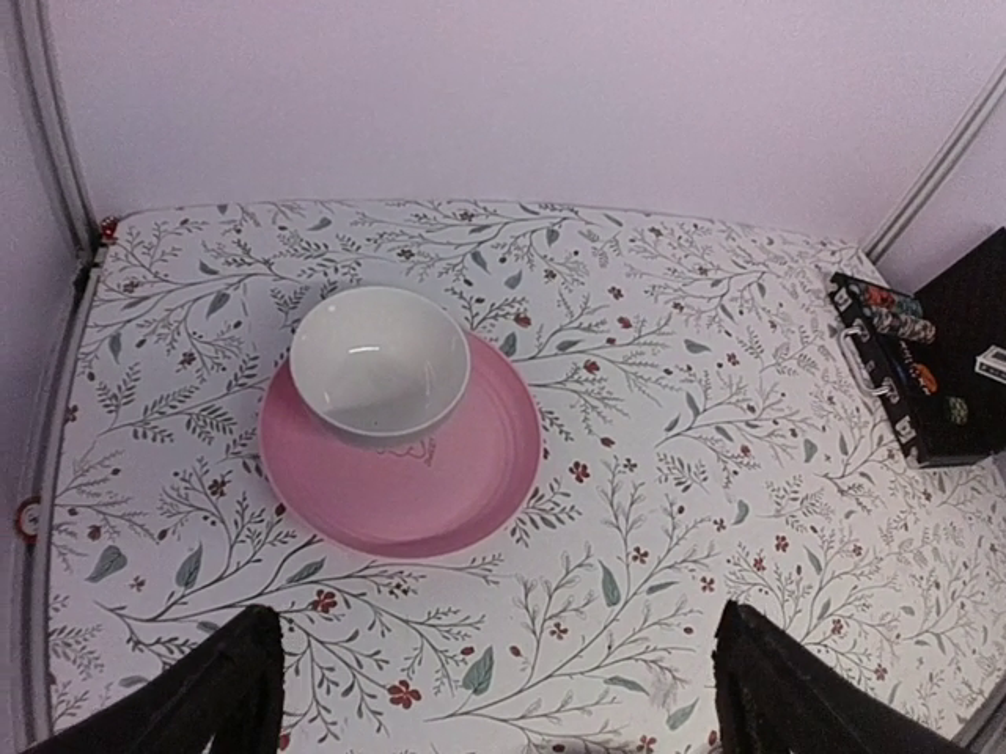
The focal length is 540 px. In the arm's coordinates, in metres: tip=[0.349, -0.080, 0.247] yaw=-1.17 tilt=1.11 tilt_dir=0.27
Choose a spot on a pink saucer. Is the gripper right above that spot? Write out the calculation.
Pink saucer: pixel (434, 495)
Spot straight below the gripper: (399, 691)
Gap right in the image ≈ 0.015 m
Gap up in the image ≈ 0.133 m
Image right, in the arm's axes = (cos(yaw), sin(yaw)) = (cos(-1.17), sin(-1.17)) = (0.390, -0.921)
Image up, in the arm's axes = (-sin(yaw), cos(yaw)) = (0.921, 0.390)
Move = gap right × image right + gap up × image up = 0.015 × (0.390, -0.921) + 0.133 × (0.921, 0.390) = (0.128, 0.038) m
Goal = tip + move = (0.349, -0.080) + (0.128, 0.038) = (0.477, -0.042) m
Length of the move = √(0.128² + 0.038²) = 0.134 m
Lined up (within 0.02 m)? 0.134 ≥ 0.02, so no
